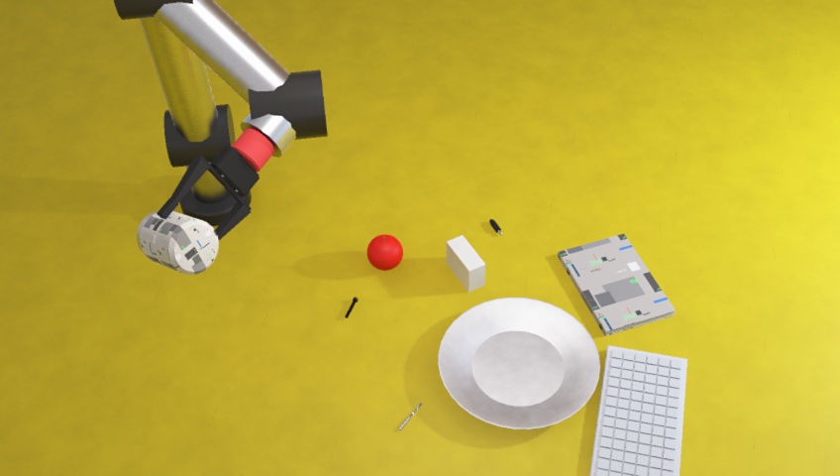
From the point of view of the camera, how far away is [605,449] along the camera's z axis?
1.527 metres

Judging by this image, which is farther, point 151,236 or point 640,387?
point 640,387

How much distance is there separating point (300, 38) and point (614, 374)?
111.4cm

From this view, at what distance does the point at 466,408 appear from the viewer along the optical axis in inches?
61.94

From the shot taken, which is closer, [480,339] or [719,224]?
[480,339]

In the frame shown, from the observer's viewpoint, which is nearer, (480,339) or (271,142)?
(271,142)

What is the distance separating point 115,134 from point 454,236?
754mm

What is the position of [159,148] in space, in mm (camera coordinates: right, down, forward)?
(-528, -182, 2039)

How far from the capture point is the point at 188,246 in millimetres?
1417

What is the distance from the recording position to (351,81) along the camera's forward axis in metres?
2.174

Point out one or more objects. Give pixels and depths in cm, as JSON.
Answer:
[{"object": "box", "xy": [466, 263], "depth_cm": 173.5}, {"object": "plate", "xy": [519, 363], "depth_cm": 165.5}]

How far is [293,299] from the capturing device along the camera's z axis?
1761 millimetres

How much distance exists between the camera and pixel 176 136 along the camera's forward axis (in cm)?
175.4

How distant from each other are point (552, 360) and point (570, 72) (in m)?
0.774

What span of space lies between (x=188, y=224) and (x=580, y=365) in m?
0.670

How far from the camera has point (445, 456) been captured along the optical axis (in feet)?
5.064

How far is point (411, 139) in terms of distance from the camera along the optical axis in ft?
6.703

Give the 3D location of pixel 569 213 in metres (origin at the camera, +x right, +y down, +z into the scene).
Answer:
(0.281, -0.046, 1.892)
